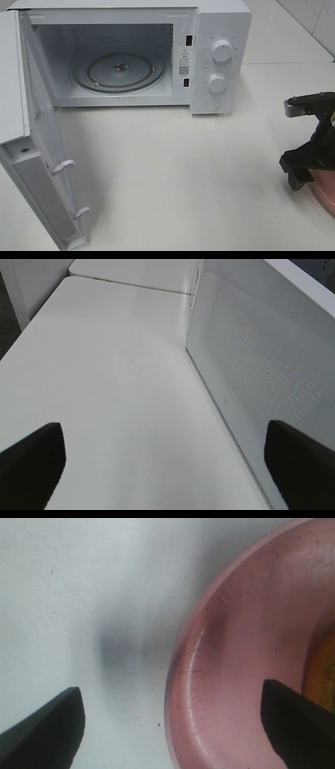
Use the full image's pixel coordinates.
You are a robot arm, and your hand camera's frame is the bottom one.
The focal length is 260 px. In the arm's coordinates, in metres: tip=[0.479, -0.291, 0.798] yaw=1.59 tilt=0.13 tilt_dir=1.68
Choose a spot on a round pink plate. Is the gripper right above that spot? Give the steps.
Round pink plate: pixel (235, 675)
Spot straight below the gripper: (157, 658)
Error right in the picture ≈ 0.047 m
Error up in the picture ≈ -0.008 m
Picture right, in the arm's axes = (cos(yaw), sin(yaw)) = (cos(1.59), sin(1.59)) = (-0.019, 1.000)
Picture up, in the arm's axes = (-sin(yaw), cos(yaw)) = (-1.000, -0.019)
Move = error right * picture right + error up * picture up = 0.047 * (-0.019, 1.000) + (-0.008) * (-1.000, -0.019) = (0.007, 0.047) m
Goal = tip + move = (0.479, -0.291) + (0.007, 0.047) = (0.486, -0.244) m
Distance to move = sqrt(0.007^2 + 0.047^2) = 0.048 m
Lined up (within 0.02 m)? 0.048 >= 0.02, so no
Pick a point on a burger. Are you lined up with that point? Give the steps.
Burger: pixel (325, 669)
Spot straight below the gripper: (157, 658)
Error right in the picture ≈ 0.096 m
Error up in the picture ≈ 0.000 m
Picture right, in the arm's axes = (cos(yaw), sin(yaw)) = (cos(1.59), sin(1.59)) = (-0.019, 1.000)
Picture up, in the arm's axes = (-sin(yaw), cos(yaw)) = (-1.000, -0.019)
Move = error right * picture right + error up * picture up = 0.096 * (-0.019, 1.000) + 0.000 * (-1.000, -0.019) = (-0.002, 0.096) m
Goal = tip + move = (0.479, -0.291) + (-0.002, 0.096) = (0.477, -0.195) m
Distance to move = sqrt((-0.002)^2 + 0.096^2) = 0.096 m
Lined up (within 0.02 m)? 0.096 >= 0.02, so no
